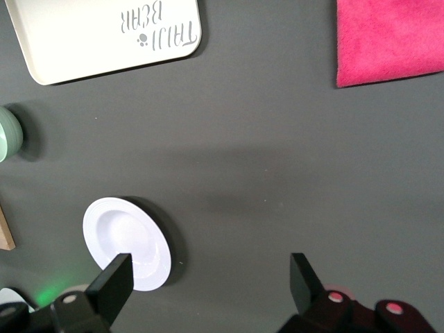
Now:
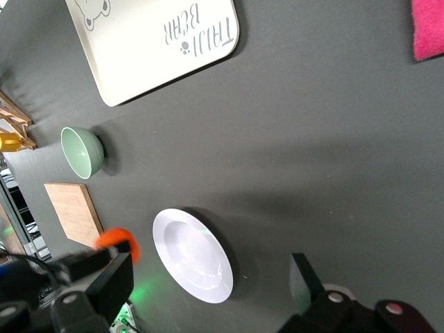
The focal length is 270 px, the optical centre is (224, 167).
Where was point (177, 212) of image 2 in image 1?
[117, 201]
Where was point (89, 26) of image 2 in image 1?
out of view
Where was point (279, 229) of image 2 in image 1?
[219, 216]
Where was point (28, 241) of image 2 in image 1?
out of view
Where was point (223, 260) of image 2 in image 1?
[162, 247]
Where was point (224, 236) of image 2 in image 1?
[163, 224]
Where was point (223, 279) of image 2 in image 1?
[160, 266]
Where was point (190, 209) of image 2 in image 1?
[130, 198]
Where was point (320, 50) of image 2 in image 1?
[269, 67]
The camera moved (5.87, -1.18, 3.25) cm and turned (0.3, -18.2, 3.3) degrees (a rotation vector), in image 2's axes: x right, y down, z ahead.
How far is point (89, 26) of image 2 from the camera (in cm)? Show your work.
Match in image 1: out of view, so can't triangulate
Estimated depth ≈ 53.8 cm
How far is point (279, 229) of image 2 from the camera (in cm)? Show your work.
Match in image 1: (219, 216)
Lens distortion: small
With the camera's turn undone = (219, 216) rotated by (-0.3, 18.2, -3.3) degrees = (310, 218)
Parallax in x = 310 - 279 = 31 px
Pixels from centre = 310 - 224 = 86 px
Depth = (focal length * move right - pixels from centre * move ahead) / parallax = (270 * 5.87 - 86 * 3.25) / 31 = (1584.9 - 279.5) / 31 = 1305.4 / 31 = 42.1 cm
